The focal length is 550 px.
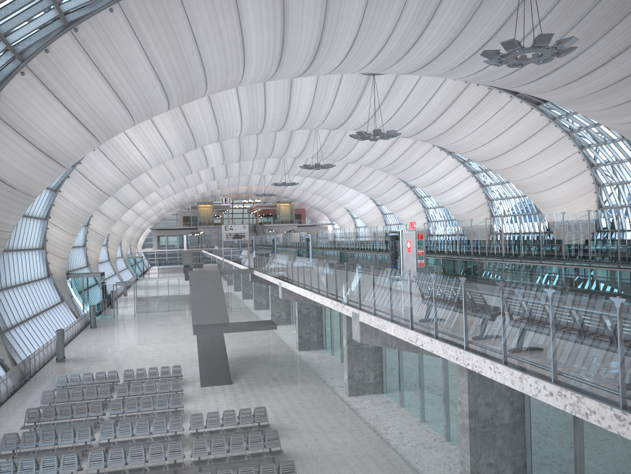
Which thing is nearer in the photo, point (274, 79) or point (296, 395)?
point (296, 395)

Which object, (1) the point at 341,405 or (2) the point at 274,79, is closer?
(1) the point at 341,405

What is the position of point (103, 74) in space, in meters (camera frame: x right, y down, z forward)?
(-9.25, -7.10, 23.88)

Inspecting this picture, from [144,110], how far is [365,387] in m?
17.5

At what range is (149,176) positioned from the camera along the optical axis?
60.2 metres

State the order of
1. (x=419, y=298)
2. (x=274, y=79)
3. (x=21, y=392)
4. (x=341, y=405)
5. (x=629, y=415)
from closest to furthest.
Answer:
1. (x=629, y=415)
2. (x=419, y=298)
3. (x=341, y=405)
4. (x=21, y=392)
5. (x=274, y=79)

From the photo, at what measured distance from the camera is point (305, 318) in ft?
108

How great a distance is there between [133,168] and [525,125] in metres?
33.9

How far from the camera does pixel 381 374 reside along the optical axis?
925 inches

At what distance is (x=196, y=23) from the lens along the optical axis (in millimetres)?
23889

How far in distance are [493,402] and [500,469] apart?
1687 mm

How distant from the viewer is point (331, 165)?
58.3 meters

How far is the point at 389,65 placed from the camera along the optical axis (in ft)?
108

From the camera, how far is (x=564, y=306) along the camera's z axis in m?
5.88

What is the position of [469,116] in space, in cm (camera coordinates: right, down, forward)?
(1360, -1061, 4813)

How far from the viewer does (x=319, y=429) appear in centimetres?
1908

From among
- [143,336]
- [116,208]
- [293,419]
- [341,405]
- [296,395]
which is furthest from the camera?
[116,208]

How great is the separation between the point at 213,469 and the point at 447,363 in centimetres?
797

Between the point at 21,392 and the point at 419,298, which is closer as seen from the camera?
the point at 419,298

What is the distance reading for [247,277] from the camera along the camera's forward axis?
204 ft

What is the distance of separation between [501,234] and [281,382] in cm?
1269

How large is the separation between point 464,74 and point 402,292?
94.7ft

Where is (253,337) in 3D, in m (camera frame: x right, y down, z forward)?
(-4.21, 6.84, 37.11)
